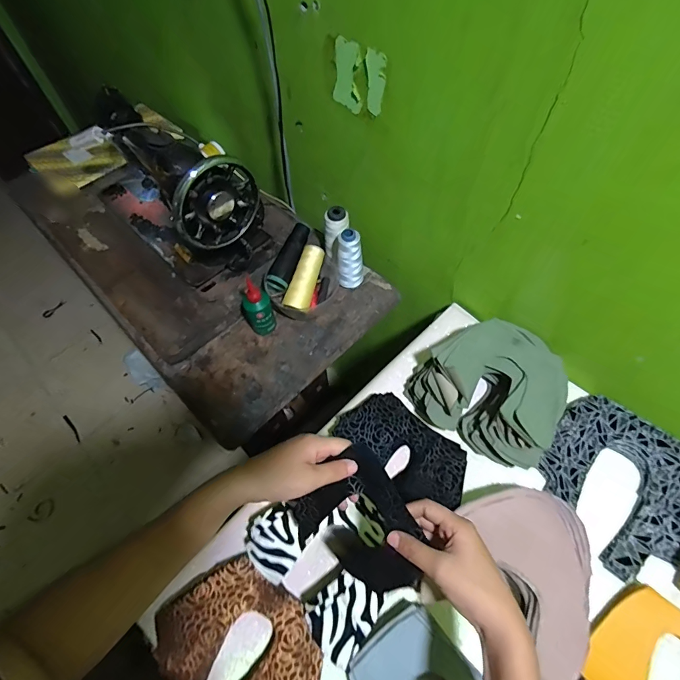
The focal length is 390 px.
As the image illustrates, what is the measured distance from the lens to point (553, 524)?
443 mm

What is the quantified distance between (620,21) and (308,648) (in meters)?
0.642

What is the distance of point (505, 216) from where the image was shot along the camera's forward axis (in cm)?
48.8

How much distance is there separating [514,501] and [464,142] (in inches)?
16.91

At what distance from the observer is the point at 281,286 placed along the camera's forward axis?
2.085 feet

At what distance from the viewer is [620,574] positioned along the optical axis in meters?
0.451

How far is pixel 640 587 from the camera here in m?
0.432

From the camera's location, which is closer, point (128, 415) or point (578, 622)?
point (578, 622)

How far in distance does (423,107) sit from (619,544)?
1.899 ft

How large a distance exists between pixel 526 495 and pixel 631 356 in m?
0.214

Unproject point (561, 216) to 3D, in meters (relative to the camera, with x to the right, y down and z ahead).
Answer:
(0.247, -0.138, 0.437)

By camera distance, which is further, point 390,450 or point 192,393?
point 192,393

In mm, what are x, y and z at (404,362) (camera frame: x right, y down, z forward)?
(99, 34, 602)

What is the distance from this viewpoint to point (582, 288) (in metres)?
0.472

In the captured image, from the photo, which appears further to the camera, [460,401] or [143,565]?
[460,401]

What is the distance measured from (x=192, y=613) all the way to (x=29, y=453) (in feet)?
4.265

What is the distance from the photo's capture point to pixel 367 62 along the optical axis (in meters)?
0.487

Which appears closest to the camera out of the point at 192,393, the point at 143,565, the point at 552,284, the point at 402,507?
the point at 143,565

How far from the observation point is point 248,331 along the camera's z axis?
0.660 metres

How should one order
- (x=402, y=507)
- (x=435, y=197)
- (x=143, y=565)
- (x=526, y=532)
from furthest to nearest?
1. (x=435, y=197)
2. (x=526, y=532)
3. (x=402, y=507)
4. (x=143, y=565)

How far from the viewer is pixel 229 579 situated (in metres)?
0.445

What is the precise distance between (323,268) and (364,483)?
1.306 feet

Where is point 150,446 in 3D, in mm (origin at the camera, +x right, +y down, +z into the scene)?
(-633, 355, 1304)
